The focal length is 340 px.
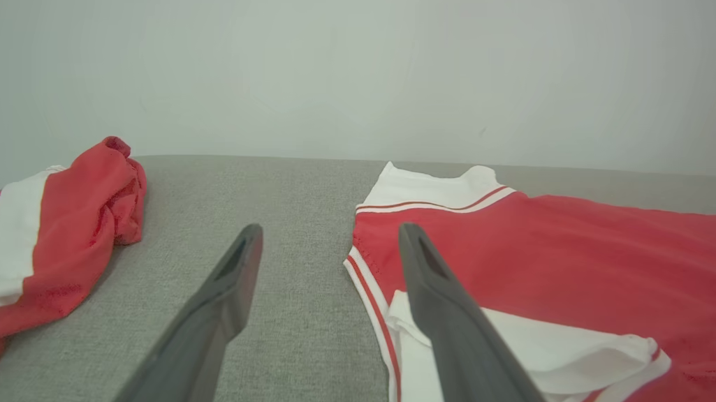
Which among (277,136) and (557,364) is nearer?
(557,364)

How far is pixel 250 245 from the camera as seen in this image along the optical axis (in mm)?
91

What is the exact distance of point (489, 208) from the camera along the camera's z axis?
0.322 metres

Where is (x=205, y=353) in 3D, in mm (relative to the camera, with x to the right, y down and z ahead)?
(-32, 32, 65)

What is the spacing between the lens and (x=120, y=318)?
198mm

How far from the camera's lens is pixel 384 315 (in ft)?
0.700

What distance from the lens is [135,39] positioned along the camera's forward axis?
1.665 feet

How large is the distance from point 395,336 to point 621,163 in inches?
26.52

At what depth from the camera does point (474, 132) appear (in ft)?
2.030

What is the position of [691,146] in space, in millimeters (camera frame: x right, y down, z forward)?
(613, -101, 658)

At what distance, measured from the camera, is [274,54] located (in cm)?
53.6

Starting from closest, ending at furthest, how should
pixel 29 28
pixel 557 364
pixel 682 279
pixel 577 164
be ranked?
pixel 557 364 < pixel 682 279 < pixel 29 28 < pixel 577 164

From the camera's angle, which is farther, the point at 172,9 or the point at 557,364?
the point at 172,9

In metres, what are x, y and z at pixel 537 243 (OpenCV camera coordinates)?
(0.145, 0.035, 0.285)

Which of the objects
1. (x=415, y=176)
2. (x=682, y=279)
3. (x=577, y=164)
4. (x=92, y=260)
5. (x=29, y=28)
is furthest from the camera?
(x=577, y=164)

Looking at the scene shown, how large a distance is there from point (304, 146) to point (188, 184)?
0.276 meters

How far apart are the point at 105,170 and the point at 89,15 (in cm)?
38.3

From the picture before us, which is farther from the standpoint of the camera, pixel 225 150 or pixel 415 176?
pixel 225 150

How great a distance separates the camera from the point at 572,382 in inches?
7.00

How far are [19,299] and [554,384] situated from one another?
1.027 feet

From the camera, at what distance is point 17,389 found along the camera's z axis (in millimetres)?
155

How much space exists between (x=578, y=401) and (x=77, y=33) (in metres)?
0.744

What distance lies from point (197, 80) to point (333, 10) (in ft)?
0.799
